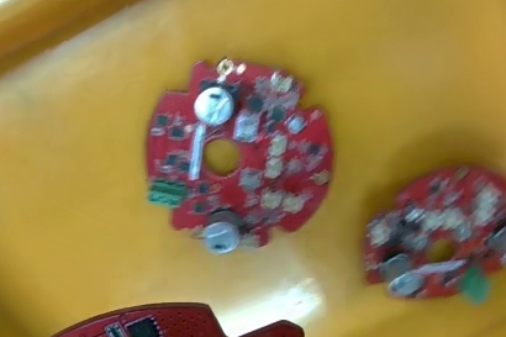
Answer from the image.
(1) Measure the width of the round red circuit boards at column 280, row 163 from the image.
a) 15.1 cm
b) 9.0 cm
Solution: b
